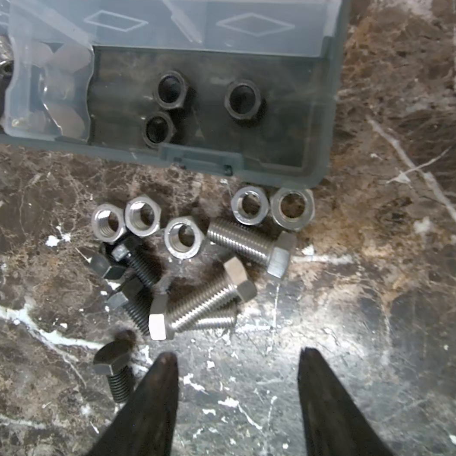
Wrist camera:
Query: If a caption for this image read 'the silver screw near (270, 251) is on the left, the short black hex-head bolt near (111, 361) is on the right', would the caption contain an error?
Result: yes
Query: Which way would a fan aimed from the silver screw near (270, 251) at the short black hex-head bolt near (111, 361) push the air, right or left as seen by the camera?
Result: left
